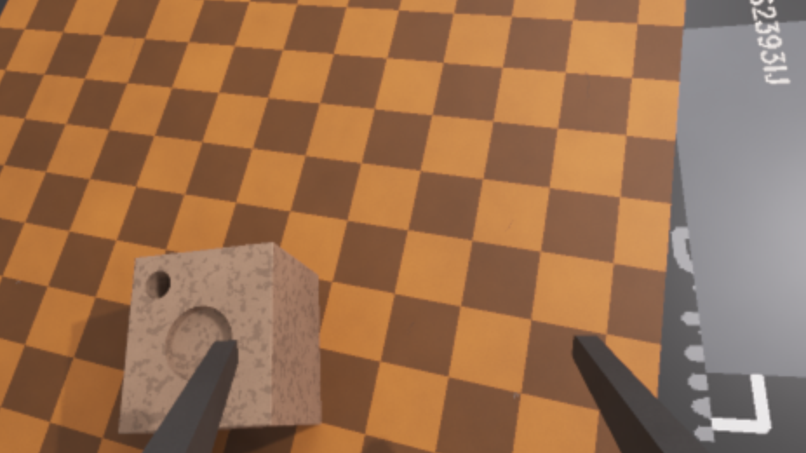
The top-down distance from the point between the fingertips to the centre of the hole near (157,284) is 0.100 m.
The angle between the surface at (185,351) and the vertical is 90°.
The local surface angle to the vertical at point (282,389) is 0°.
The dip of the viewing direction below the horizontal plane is 71°.
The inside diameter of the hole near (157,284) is 0.010 m.
